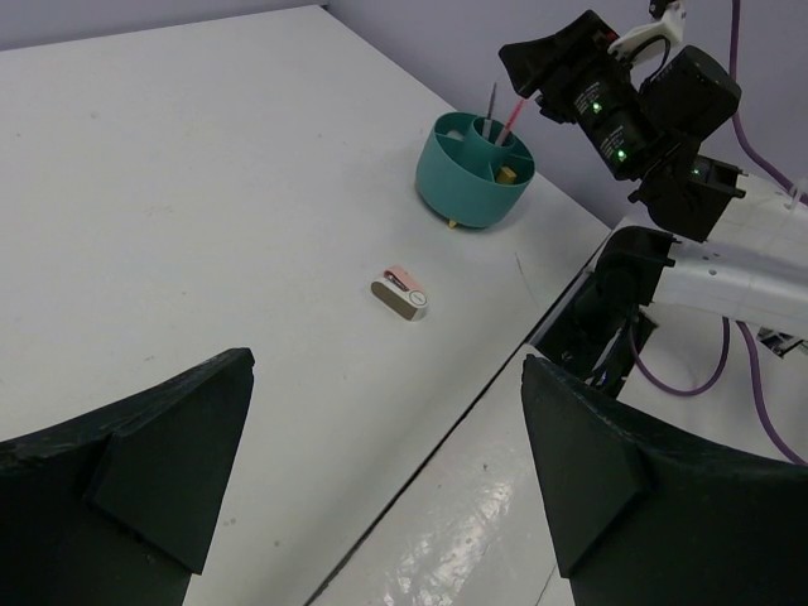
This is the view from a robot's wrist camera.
Q1. How about the cup located at (465, 192), does it exceed 8 cm across?
A1. yes

Q2. What's the camera's distance to the cup located at (465, 192)? [cm] No need to be exact. Just the number.
A2. 62

Q3. How do the yellow-brown block located at (506, 173) and the stapler located at (404, 292) compare, which is closer to the camera?
A3. stapler

